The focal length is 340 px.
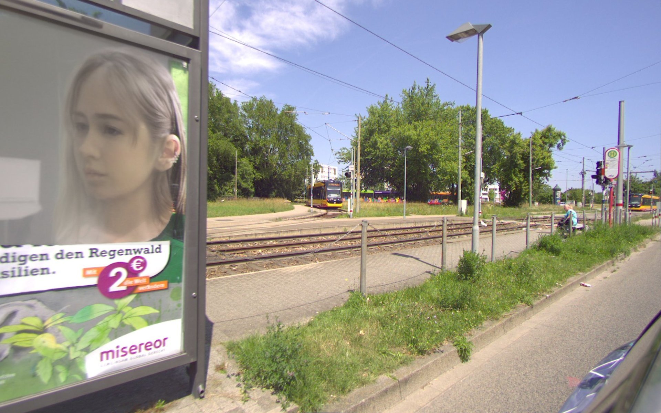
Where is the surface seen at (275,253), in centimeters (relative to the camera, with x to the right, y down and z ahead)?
(-139, 135, 943)

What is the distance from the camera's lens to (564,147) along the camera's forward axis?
55.9m

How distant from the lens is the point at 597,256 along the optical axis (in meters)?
8.20

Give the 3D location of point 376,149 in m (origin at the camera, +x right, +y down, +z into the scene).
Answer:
(8.36, -8.50, 56.60)

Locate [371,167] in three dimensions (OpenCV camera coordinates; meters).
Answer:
(8.71, -6.38, 65.36)

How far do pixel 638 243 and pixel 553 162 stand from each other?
153 ft

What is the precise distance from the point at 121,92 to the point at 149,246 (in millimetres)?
8388

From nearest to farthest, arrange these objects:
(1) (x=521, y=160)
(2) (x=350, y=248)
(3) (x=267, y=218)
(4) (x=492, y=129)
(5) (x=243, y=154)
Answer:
(2) (x=350, y=248) → (3) (x=267, y=218) → (1) (x=521, y=160) → (4) (x=492, y=129) → (5) (x=243, y=154)

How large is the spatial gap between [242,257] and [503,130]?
215 feet

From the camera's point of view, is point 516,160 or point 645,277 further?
point 516,160

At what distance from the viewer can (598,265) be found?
24.7ft

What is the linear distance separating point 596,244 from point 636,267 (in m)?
2.08

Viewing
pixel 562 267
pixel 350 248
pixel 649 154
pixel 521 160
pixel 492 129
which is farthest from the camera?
pixel 492 129

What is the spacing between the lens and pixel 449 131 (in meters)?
62.1

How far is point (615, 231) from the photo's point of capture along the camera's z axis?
10366 mm

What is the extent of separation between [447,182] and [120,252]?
186ft

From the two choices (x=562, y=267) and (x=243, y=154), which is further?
(x=243, y=154)

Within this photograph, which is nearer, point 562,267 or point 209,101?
point 209,101

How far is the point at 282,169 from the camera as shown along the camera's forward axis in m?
77.3

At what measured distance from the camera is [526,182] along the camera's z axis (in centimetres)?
5310

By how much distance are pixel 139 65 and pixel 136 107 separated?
0.23 m

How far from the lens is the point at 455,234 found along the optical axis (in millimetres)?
14220

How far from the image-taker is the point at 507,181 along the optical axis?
56.3 m
